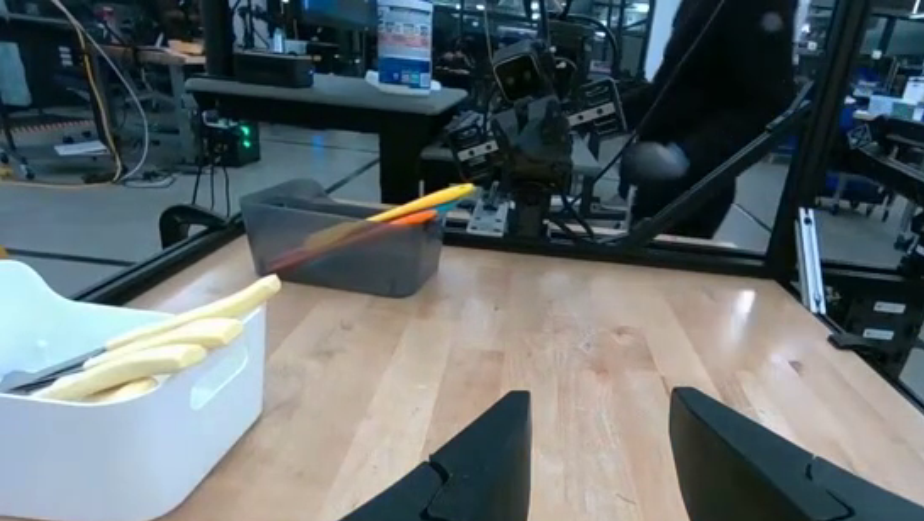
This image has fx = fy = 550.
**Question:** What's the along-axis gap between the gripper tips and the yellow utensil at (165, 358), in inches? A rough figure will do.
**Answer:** 5 in.

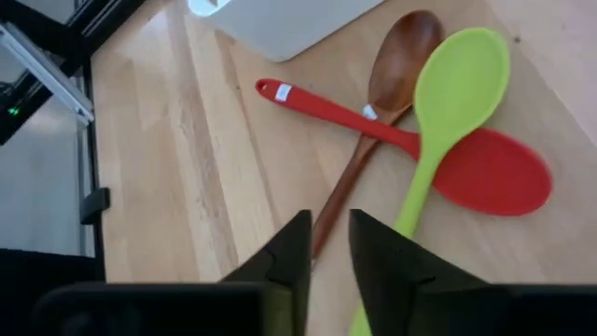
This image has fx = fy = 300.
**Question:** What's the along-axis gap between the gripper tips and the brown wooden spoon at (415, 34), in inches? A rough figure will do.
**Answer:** 5 in.

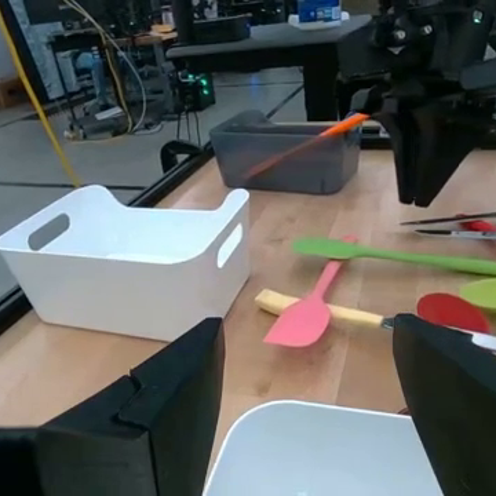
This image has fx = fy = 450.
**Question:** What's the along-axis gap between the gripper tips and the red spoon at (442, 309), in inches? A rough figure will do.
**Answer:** 8 in.

